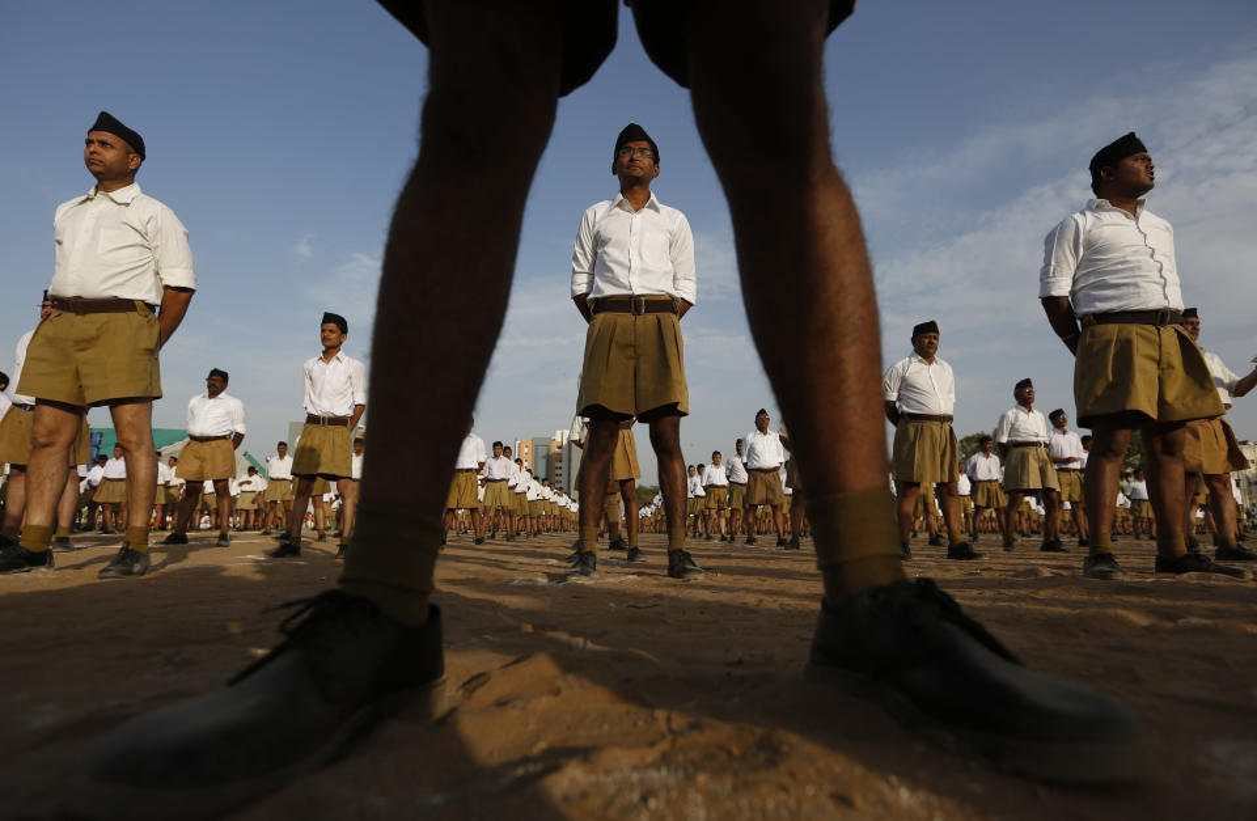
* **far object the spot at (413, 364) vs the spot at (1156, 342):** the spot at (1156, 342)
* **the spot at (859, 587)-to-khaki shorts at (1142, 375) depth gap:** 1.57 metres
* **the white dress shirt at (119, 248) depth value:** 2.63 metres
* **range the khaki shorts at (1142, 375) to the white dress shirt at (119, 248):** 3.20 metres
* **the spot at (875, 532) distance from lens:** 0.92 metres
